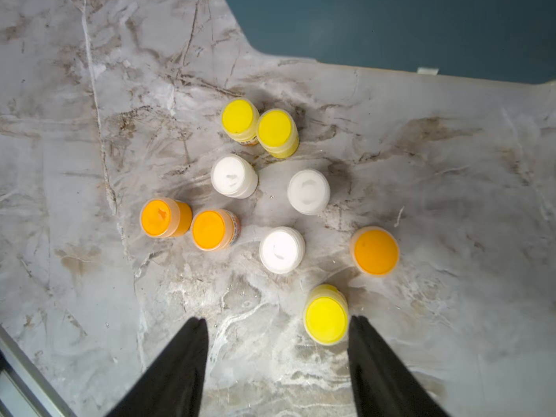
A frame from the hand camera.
[INFO] real distance the lone yellow can at (326,315) to the marble tabletop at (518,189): 176 millimeters
[INFO] width across the paint cans: 32 millimeters
[INFO] camera-to-paint cans distance: 205 millimeters
[INFO] the marble tabletop depth value: 207 millimeters
